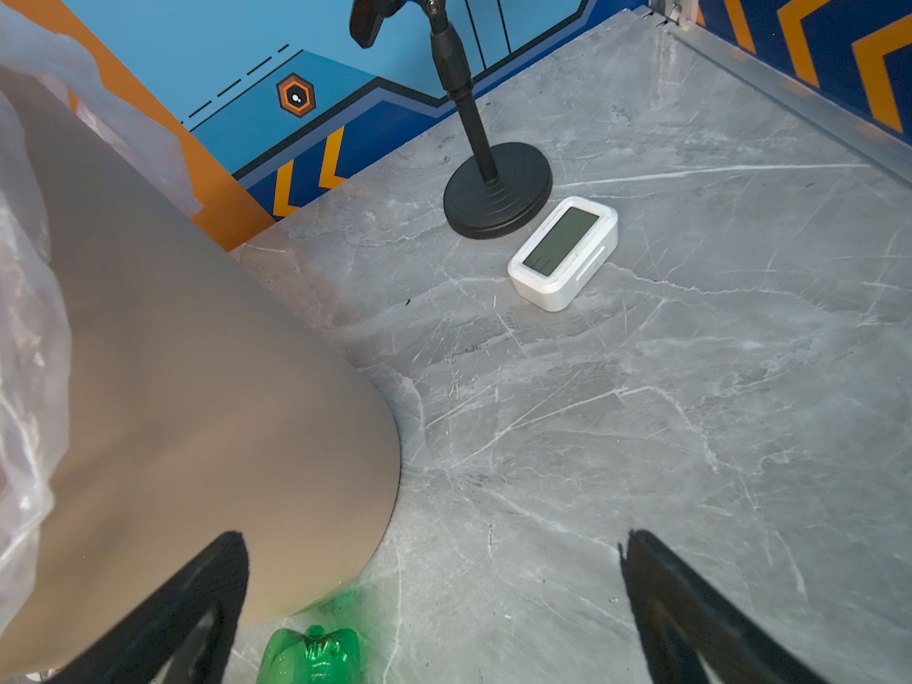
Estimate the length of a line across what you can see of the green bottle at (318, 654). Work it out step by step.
Physical size ≈ 5.8 cm
Edge pixels: (264, 654), (359, 654)
Apparent size = 359 - 264 = 95 px
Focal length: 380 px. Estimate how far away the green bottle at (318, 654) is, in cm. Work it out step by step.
Distance from the camera = focal length · physical size / apparent size = 380 · 5.8 / 95 = 23.2 cm
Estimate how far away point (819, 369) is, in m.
0.231
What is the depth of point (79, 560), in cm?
12.5
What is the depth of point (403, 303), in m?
0.393
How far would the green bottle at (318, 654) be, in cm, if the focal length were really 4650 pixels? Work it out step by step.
Distance from the camera = focal length · physical size / apparent size = 4650 · 5.8 / 95 = 283.9 cm
